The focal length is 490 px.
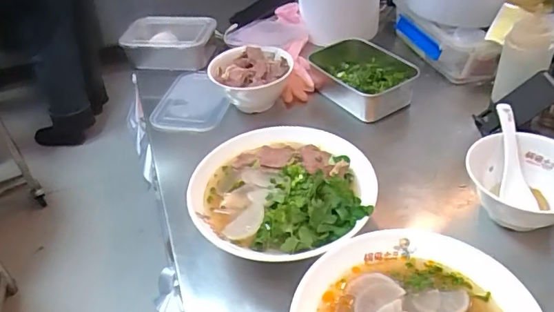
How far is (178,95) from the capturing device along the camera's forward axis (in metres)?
0.930

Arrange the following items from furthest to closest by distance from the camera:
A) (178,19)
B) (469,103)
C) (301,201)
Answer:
(178,19)
(469,103)
(301,201)

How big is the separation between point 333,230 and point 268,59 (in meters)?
0.432

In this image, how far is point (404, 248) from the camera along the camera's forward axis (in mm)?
535

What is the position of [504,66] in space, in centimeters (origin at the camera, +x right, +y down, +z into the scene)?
(36.1, -14.2, 78.0)

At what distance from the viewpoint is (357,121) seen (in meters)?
0.827

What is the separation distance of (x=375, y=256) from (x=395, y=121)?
359mm

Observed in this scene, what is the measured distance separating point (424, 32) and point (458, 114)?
181 millimetres

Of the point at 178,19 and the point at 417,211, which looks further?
the point at 178,19

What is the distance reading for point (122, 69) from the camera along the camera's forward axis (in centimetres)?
244.8

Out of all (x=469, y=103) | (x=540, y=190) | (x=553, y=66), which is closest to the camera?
(x=540, y=190)

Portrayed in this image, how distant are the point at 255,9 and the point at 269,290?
2.615ft

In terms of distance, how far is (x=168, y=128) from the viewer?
2.801ft

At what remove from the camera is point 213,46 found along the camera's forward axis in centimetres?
108.9

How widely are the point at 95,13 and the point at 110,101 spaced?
49.5cm

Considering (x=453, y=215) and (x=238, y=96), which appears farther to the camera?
(x=238, y=96)

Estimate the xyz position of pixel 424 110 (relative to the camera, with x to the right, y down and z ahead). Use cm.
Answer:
(26.0, -8.0, 86.5)

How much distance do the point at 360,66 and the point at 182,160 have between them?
359 millimetres

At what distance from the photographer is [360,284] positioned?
1.671 ft

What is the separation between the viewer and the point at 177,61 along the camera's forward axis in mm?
986

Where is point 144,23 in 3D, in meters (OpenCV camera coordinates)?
(-0.288, -0.288, 1.064)

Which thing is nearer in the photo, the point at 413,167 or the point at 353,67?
the point at 413,167

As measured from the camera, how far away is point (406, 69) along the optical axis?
2.837ft
